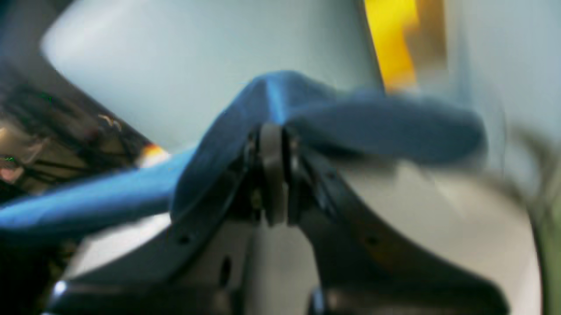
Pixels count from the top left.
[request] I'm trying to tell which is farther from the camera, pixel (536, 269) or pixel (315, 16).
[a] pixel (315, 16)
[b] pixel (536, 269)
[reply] [a] pixel (315, 16)
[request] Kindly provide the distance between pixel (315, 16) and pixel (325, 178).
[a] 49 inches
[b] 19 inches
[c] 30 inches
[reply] [b] 19 inches
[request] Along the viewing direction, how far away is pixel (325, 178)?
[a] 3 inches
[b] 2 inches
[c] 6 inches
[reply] [a] 3 inches
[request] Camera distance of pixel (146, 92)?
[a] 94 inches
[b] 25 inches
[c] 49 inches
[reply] [b] 25 inches
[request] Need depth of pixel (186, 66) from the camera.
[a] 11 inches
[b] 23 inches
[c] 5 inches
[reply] [b] 23 inches
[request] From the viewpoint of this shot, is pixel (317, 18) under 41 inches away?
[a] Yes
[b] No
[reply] [a] Yes
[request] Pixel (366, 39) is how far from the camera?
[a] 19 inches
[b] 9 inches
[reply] [a] 19 inches
